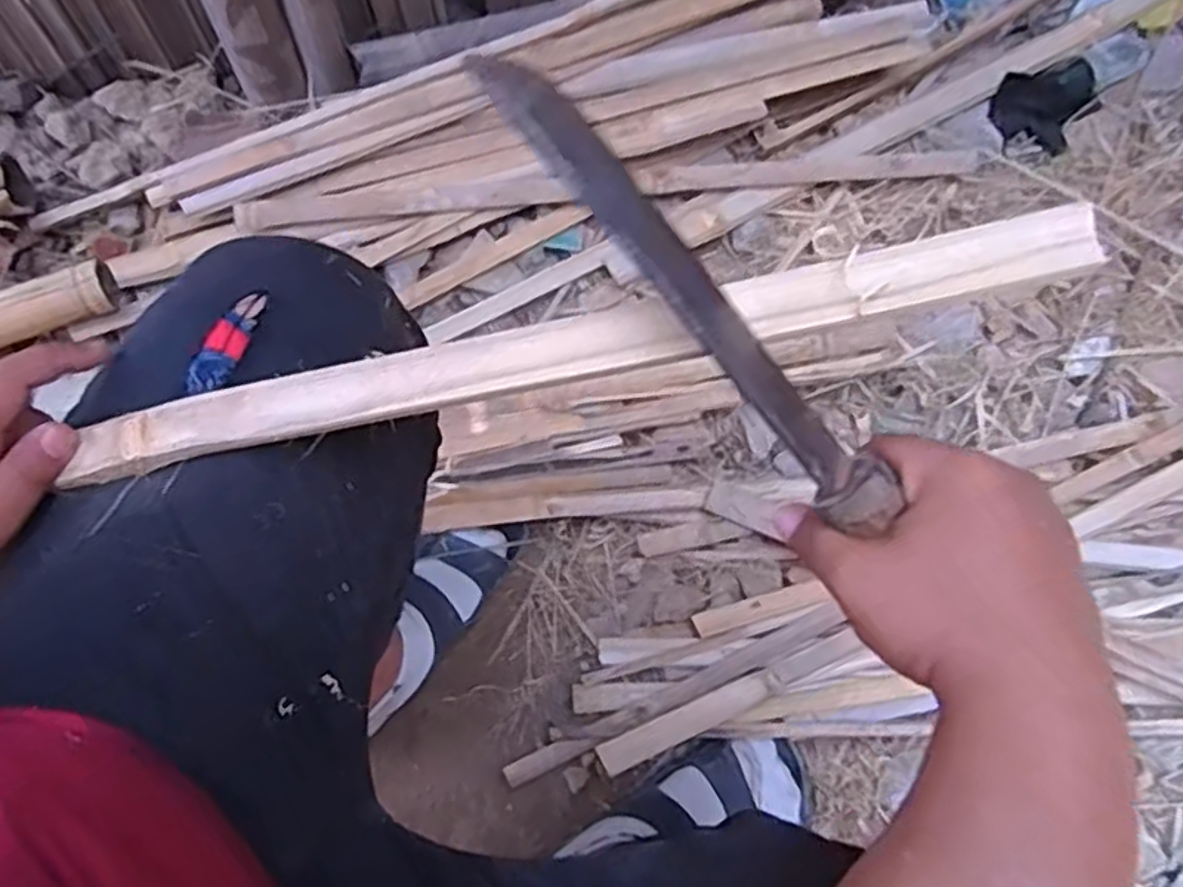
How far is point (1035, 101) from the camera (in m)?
0.901
